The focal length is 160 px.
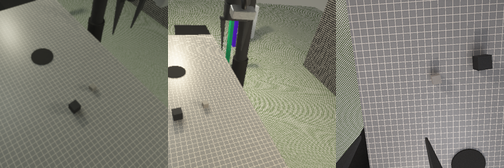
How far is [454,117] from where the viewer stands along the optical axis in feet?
1.437

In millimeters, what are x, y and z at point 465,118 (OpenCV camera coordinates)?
(121, 93, 441)

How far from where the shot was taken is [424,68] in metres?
0.400

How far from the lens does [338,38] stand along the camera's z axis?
113.3 centimetres

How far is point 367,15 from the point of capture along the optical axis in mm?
360

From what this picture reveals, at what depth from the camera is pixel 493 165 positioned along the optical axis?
48.3cm

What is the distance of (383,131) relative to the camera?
0.432 m

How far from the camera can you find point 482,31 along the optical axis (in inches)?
15.41

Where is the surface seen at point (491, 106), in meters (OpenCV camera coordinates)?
(0.188, 0.059, 0.439)

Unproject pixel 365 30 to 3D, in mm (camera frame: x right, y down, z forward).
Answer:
(-129, -126, 367)

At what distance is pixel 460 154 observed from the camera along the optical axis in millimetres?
461

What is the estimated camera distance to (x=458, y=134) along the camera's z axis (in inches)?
17.75
